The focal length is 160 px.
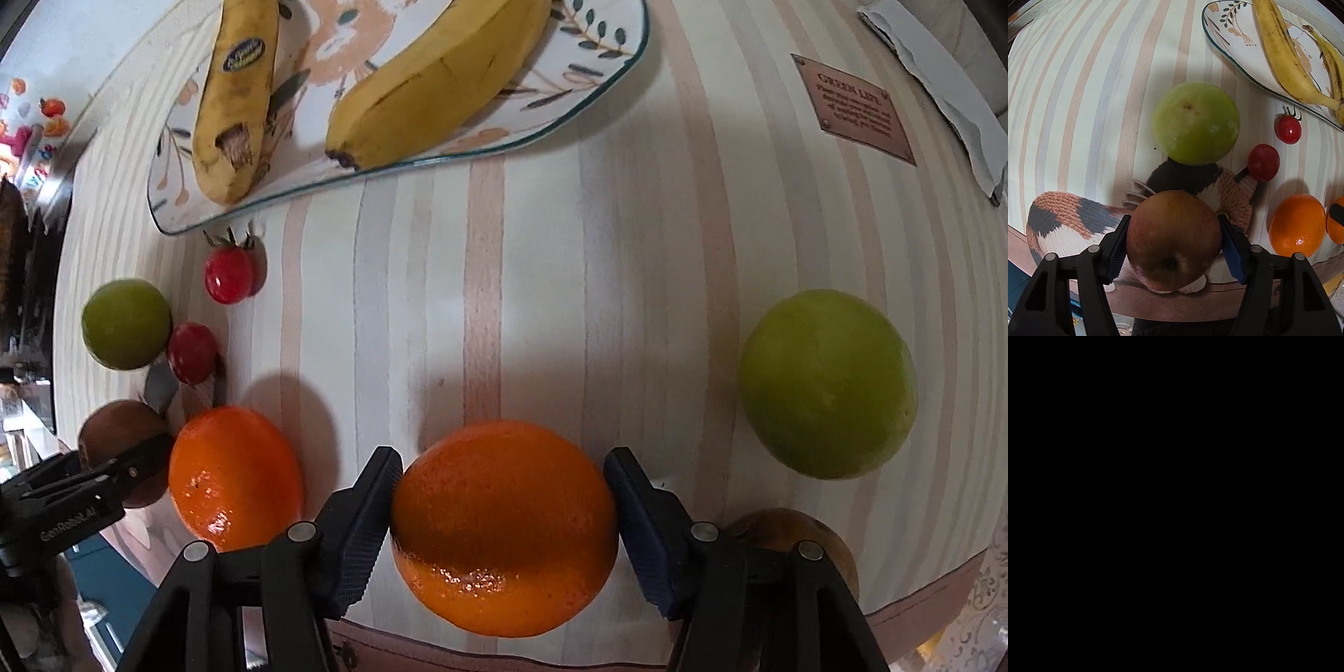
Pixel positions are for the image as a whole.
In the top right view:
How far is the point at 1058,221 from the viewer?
0.414 ft

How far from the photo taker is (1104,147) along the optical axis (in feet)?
0.42

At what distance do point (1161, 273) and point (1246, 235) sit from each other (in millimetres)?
93

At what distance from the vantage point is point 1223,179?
0.13 meters

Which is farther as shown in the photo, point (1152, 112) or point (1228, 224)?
point (1152, 112)

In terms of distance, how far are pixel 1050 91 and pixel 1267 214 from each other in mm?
270

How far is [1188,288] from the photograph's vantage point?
5.04 inches

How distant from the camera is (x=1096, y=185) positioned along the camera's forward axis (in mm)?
127

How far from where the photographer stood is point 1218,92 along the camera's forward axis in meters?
0.08

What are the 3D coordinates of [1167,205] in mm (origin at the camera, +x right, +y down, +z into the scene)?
(-5, 20, 86)

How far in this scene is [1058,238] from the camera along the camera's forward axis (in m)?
0.13

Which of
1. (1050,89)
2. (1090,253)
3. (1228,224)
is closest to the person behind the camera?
(1090,253)

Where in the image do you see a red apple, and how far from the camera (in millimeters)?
(1174, 239), 75 millimeters

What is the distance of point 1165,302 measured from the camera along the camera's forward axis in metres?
0.13

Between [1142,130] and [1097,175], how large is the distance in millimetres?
55

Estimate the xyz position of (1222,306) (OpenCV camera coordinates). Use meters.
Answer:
(0.057, 0.164, 0.129)

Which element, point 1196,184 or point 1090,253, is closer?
point 1090,253

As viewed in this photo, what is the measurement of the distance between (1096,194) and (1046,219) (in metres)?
0.08
